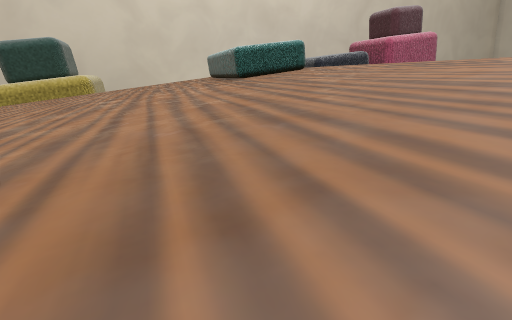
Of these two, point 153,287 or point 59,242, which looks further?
point 59,242

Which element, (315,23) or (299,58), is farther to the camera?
(315,23)

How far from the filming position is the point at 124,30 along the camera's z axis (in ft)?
8.132

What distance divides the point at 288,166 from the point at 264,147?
3.7 cm

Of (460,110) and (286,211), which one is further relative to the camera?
(460,110)

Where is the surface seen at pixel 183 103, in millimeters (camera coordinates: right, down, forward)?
(-113, -88, 443)

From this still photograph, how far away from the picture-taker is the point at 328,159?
13.5cm

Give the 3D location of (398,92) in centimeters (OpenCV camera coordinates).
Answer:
(14.7, -6.9, 29.2)

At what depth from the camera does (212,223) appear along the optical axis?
93 millimetres

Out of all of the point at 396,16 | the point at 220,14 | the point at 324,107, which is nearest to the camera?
the point at 324,107

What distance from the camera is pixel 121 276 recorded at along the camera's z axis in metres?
0.073

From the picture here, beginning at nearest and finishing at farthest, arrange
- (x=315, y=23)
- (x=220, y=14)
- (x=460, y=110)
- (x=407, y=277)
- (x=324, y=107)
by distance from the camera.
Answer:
(x=407, y=277) < (x=460, y=110) < (x=324, y=107) < (x=220, y=14) < (x=315, y=23)

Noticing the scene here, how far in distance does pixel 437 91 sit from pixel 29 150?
37.2cm

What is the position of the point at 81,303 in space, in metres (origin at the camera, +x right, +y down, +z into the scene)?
(-0.041, 0.033, 0.066)

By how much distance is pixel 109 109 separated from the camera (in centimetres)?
49.8

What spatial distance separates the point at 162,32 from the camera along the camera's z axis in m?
2.588

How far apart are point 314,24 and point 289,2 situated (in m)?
0.366

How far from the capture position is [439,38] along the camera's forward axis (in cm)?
378.0

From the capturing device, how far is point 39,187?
148 mm

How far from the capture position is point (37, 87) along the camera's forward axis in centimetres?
161.8

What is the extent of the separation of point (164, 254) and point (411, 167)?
9.8cm

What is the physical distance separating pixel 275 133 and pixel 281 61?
0.824 metres

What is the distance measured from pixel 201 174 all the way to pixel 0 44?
223.3 cm
